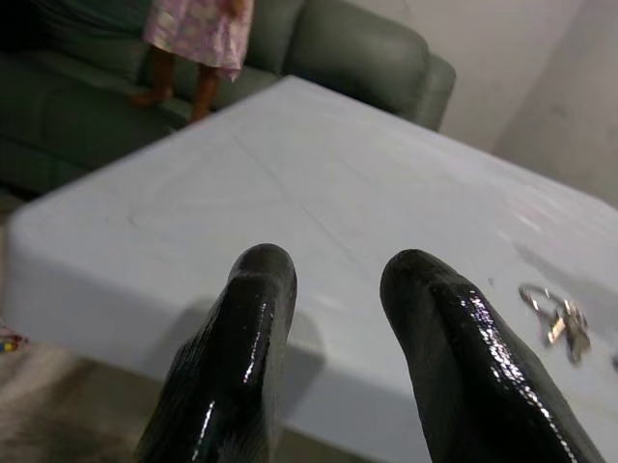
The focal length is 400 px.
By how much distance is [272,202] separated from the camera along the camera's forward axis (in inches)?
9.59

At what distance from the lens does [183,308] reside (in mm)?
138

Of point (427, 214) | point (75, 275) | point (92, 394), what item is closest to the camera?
point (75, 275)

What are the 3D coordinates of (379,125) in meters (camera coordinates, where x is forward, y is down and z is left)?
(0.671, -0.180, -0.112)

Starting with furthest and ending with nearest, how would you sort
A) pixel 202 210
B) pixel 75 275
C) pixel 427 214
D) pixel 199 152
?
pixel 427 214 → pixel 199 152 → pixel 202 210 → pixel 75 275

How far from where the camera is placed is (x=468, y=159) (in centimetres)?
73.4

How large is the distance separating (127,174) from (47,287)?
3.37 inches

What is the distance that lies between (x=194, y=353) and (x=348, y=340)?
103 millimetres

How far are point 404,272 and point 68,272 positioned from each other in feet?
0.37

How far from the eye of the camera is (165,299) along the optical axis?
0.14 metres

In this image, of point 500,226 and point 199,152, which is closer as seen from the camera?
point 199,152

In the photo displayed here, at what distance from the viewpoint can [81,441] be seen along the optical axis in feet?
2.67

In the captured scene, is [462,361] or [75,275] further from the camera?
[75,275]

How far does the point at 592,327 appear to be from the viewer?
25.8 centimetres

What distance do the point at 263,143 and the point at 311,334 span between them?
0.23 m

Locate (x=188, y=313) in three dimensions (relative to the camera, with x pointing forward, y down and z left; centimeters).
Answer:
(13.7, 3.0, 4.4)

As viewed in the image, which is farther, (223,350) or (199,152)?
(199,152)

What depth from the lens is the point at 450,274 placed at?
8.2cm

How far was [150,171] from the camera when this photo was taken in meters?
0.21

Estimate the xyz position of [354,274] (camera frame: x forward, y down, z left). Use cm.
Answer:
(20.5, 2.3, -2.1)

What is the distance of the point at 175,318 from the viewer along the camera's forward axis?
13.7cm

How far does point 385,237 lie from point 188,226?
13.4 centimetres
